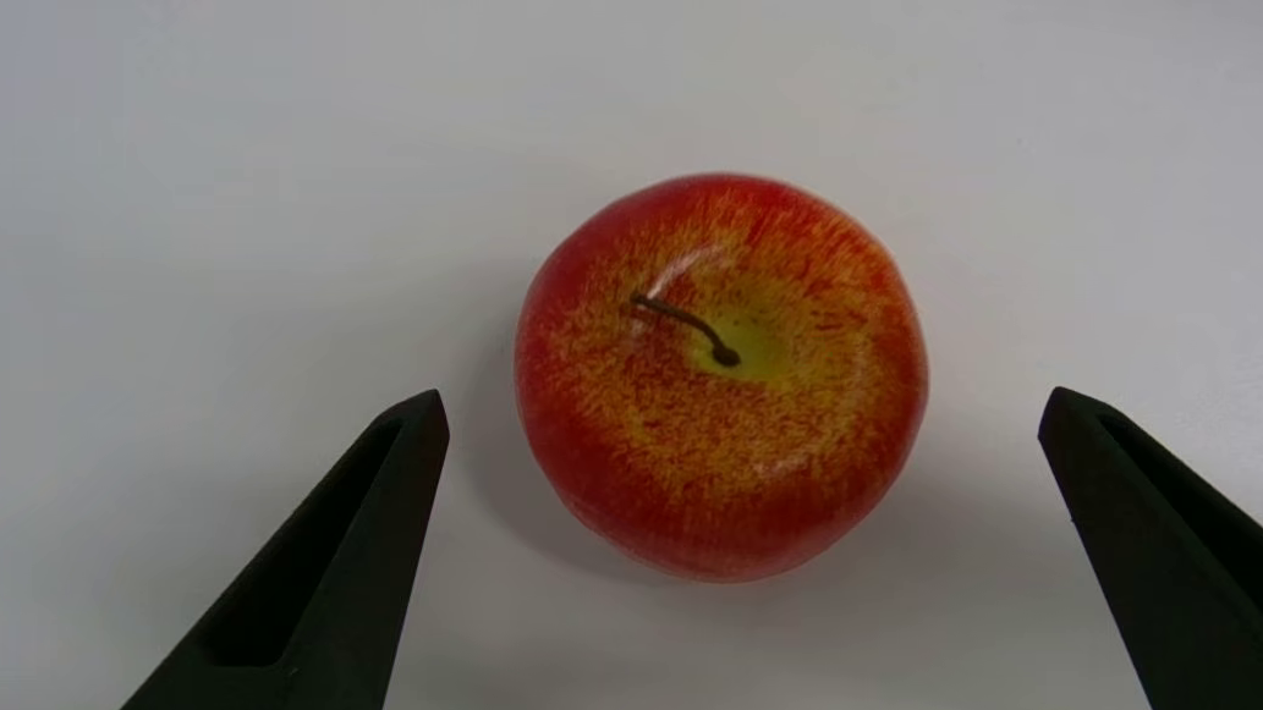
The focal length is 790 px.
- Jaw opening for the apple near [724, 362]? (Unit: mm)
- roughly 75 mm
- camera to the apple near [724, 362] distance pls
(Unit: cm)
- roughly 13.8 cm
